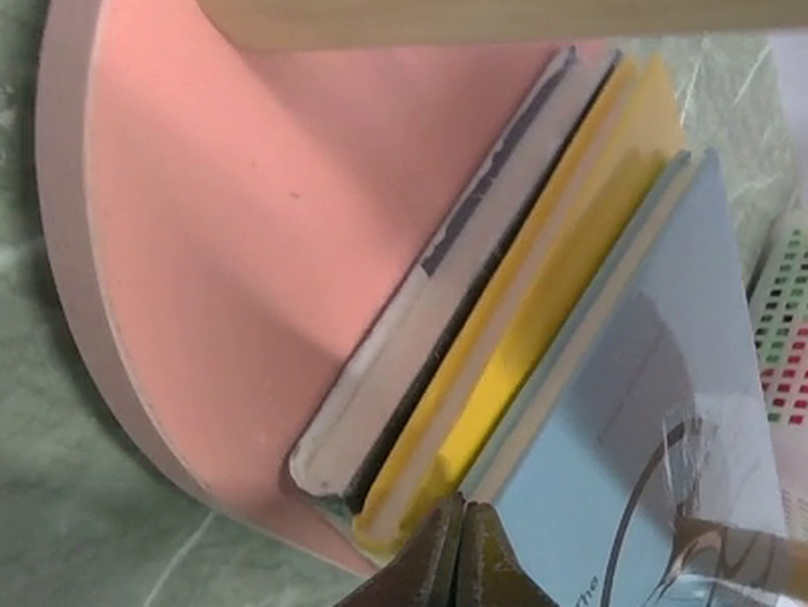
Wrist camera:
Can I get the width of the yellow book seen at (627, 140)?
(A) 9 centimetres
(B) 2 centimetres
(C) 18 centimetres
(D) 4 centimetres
B
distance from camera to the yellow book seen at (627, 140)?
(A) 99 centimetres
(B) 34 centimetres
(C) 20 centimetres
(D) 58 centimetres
C
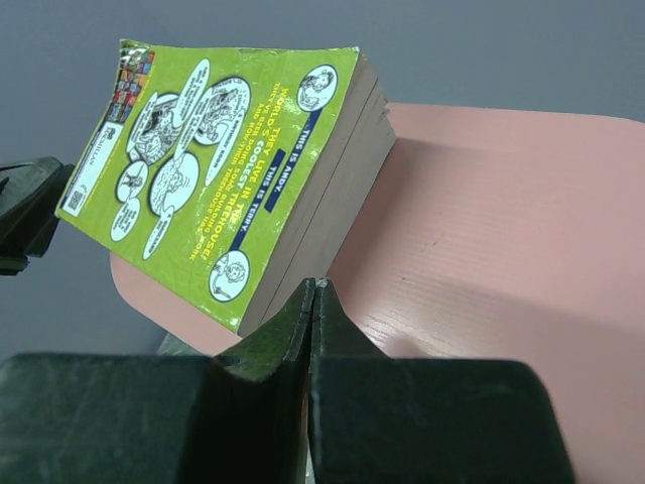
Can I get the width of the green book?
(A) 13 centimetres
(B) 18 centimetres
A
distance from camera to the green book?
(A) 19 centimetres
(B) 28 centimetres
A
